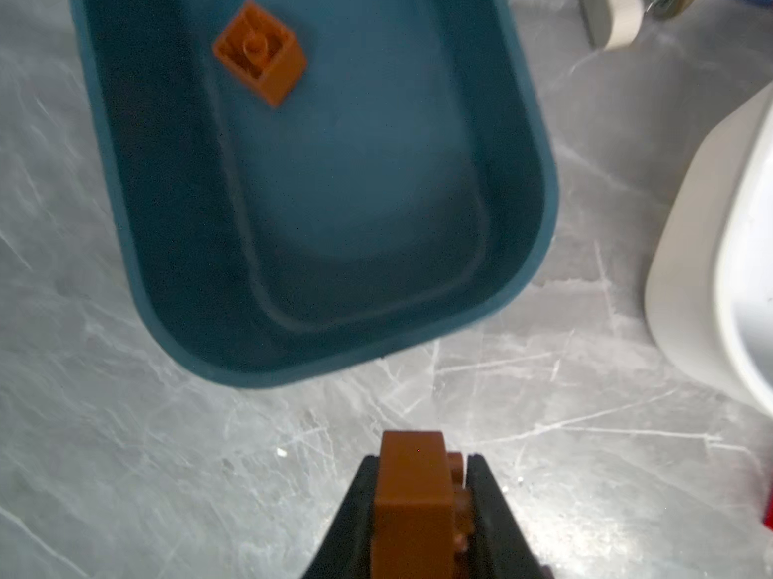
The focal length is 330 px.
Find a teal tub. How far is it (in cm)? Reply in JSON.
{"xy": [356, 165], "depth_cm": 18.7}
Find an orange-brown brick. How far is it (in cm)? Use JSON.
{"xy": [412, 503], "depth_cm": 6.8}
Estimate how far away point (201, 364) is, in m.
0.120
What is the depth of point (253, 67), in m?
0.181
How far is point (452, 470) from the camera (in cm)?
8.2
